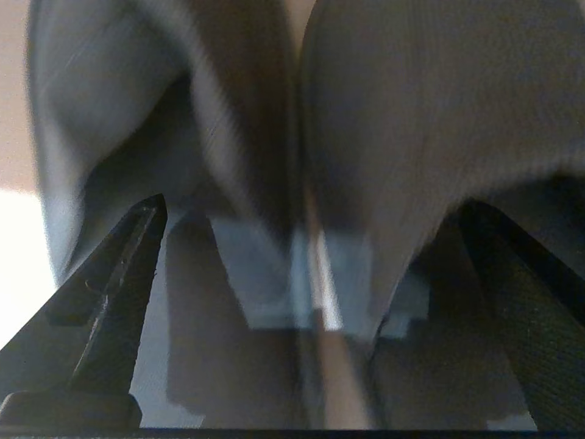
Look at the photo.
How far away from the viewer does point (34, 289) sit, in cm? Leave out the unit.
14.7

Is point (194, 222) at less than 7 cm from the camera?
No

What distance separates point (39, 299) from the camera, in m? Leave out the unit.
0.146

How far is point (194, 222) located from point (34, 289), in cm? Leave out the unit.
8.1

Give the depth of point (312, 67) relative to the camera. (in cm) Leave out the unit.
11.1

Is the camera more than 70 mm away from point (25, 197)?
Yes

